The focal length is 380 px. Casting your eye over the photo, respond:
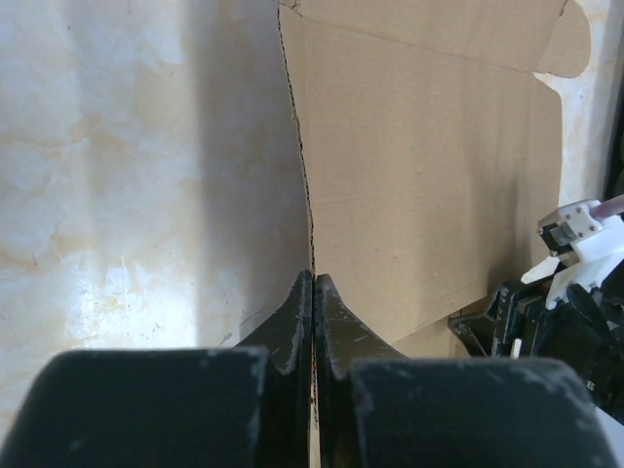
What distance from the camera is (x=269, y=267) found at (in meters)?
0.266

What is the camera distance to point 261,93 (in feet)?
0.768

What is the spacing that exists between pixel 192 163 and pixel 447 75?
0.173 metres

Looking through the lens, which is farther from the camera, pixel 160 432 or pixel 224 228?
pixel 224 228

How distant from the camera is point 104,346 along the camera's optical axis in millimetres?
216

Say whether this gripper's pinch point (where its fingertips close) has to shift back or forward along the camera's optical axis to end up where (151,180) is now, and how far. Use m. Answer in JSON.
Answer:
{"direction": "forward", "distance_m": 0.061}

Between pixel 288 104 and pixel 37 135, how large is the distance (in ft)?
0.450

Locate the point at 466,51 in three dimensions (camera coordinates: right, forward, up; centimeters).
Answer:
(10.3, 25.9, 12.6)

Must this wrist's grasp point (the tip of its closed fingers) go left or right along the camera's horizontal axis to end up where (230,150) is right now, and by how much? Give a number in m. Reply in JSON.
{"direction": "left", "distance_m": 0.054}

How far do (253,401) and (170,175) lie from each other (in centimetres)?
20.4

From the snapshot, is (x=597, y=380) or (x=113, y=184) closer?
(x=113, y=184)

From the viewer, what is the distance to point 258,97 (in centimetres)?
23.4

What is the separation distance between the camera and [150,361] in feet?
0.110

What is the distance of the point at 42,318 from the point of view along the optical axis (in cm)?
19.6

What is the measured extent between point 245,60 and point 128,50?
0.208 feet

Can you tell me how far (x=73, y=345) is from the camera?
20.7 cm

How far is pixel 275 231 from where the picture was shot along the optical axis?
262 mm

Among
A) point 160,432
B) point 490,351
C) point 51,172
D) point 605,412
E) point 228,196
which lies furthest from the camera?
point 490,351

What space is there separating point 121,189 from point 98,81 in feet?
0.178

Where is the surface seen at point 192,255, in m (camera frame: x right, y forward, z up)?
(-0.076, 0.234, -0.013)

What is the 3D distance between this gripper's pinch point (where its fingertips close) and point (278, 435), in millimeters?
98

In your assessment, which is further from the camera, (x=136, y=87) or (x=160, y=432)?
(x=136, y=87)

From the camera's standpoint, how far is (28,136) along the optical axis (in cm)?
17.6

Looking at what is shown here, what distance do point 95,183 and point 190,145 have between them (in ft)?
0.177

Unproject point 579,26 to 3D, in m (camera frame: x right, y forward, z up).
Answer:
(0.286, 0.411, 0.227)

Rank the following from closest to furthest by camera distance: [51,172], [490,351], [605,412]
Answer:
[51,172] → [605,412] → [490,351]

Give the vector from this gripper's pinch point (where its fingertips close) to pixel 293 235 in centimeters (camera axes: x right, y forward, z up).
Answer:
(-1.7, 12.2, 1.9)
